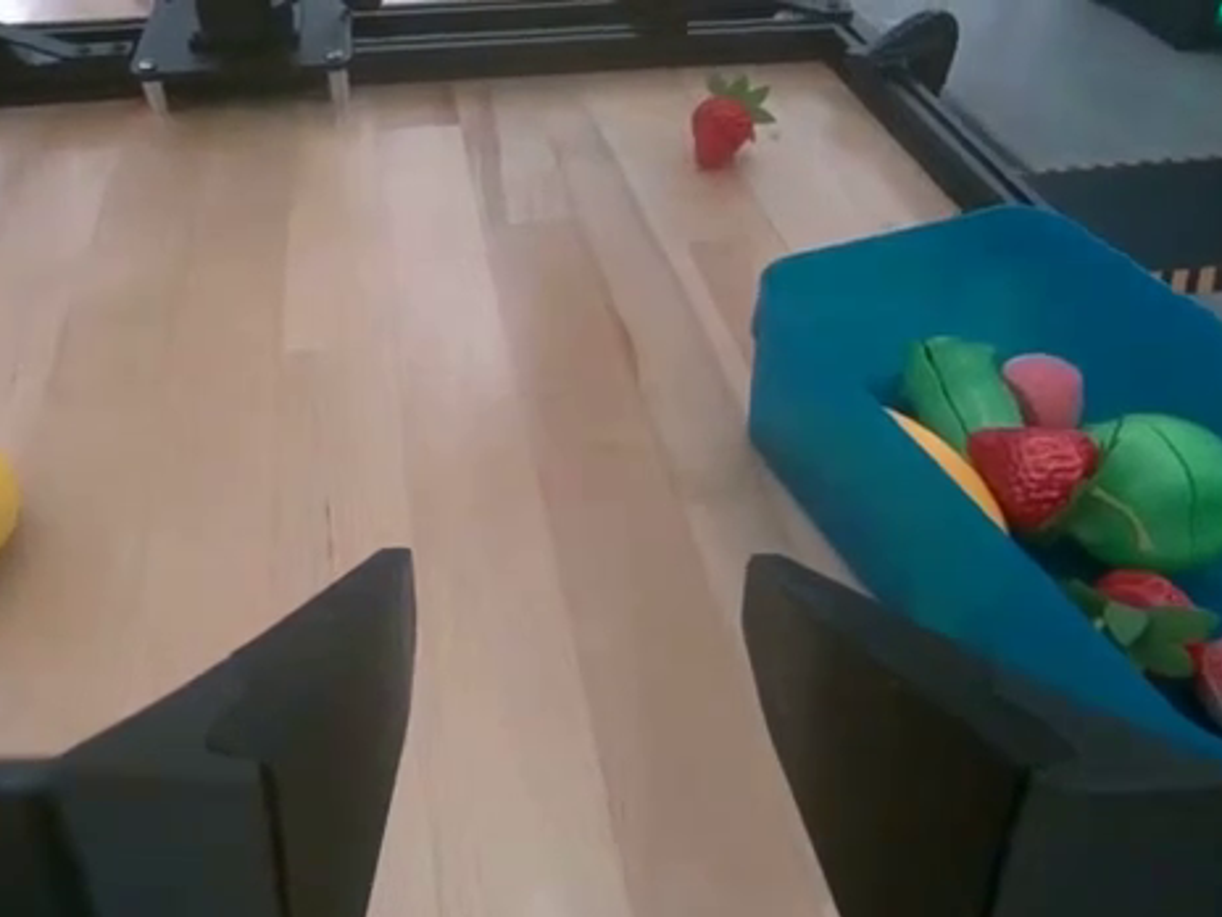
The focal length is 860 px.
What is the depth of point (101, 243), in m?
0.412
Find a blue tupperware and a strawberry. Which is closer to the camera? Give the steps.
Blue tupperware: pixel (1004, 277), depth ≈ 32.1 cm
Strawberry: pixel (1033, 462), depth ≈ 25.3 cm
Comparison: 25.3 < 32.1
Closer to the camera: strawberry
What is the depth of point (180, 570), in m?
0.284
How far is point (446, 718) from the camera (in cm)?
24.9
